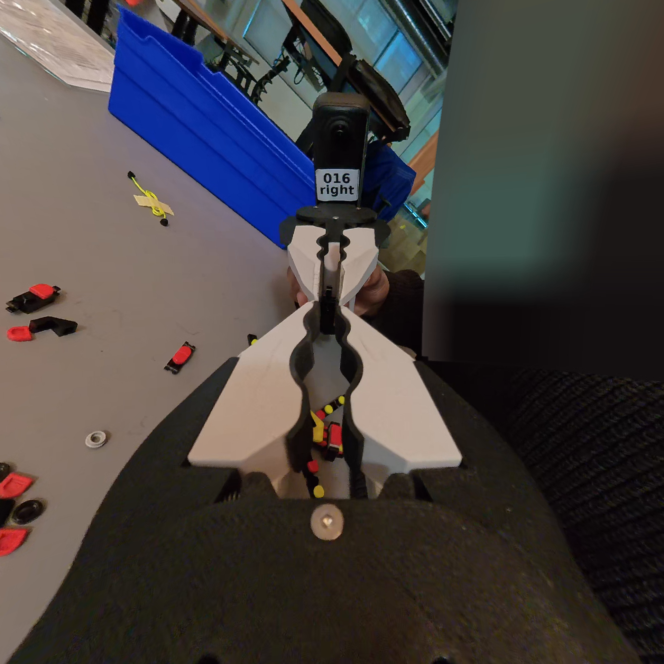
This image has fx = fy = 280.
is the camera less than 16cm away from the surface at [207, 150]
Yes or no?
No
Please tell me the depth of the surface at [192, 302] as seen from the camera. (Unit: centimeters)
24.1
I'm trying to tell which is farther from the camera, the surface at [382, 236] or the surface at [535, 508].
surface at [382, 236]
What's the camera's distance to the surface at [136, 117], in centimeters?
34.6
Nearer to camera: the surface at [526, 383], or the surface at [400, 28]?
surface at [526, 383]
What distance separates the surface at [382, 236] from the surface at [526, 383], in centimeters?
14.0
